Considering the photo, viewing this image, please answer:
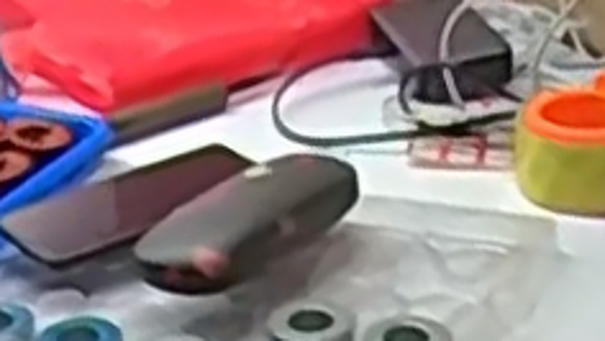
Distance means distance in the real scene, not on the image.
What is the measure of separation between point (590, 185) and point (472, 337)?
18.6 cm

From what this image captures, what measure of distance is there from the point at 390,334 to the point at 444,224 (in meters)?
0.128

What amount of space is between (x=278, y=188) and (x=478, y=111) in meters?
0.230

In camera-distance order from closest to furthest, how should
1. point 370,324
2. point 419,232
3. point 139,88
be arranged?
point 370,324
point 419,232
point 139,88

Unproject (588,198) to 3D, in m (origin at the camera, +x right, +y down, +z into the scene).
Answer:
(0.169, 0.017, 0.954)

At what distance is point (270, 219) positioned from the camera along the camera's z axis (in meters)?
0.859

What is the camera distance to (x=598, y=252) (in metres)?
0.902

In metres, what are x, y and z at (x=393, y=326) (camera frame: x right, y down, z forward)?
(0.046, 0.080, 0.811)

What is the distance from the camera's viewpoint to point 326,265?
0.879 meters

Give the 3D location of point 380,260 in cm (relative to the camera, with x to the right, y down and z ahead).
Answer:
(4.3, 5.0, 88.6)

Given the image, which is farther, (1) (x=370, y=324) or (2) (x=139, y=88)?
(2) (x=139, y=88)

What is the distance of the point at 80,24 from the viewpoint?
1.188 m

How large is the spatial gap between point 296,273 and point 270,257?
29 millimetres

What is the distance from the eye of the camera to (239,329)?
821 millimetres

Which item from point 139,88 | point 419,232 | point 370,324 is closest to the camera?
point 370,324

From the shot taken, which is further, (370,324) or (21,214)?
(21,214)

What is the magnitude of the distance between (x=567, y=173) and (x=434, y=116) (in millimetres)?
149

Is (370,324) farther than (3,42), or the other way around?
(3,42)

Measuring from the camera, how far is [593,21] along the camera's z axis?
1.149m

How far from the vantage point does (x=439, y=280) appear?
863mm

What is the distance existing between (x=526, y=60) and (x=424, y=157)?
0.171m

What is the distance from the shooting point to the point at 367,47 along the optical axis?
117.7cm

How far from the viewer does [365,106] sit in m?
1.117
